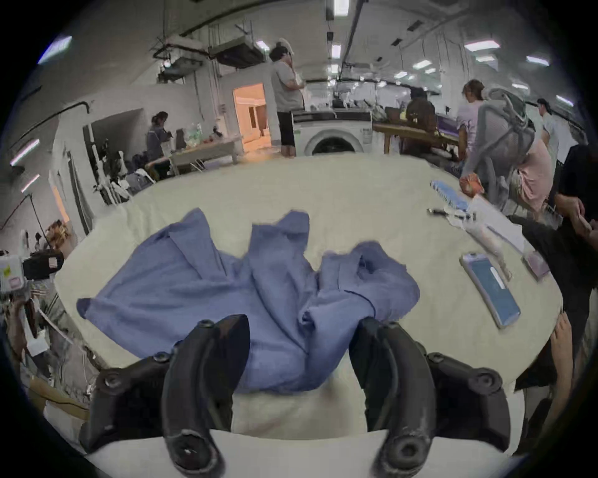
i need the depth for the point at column 439, row 191 -> about 0.442 m
Is the distance from the camera to the point at column 215, row 288 smaller than the distance from the camera to the point at column 330, row 243? Write 1 for yes and 0 for no. -> 1
How far away from the viewer does the point at column 307, row 189 sit? -> about 0.513 m
Let me know the depth of the point at column 277, row 143. -> about 5.548 m
What's the camera's distance to the point at column 177, row 297? -> about 0.220 m
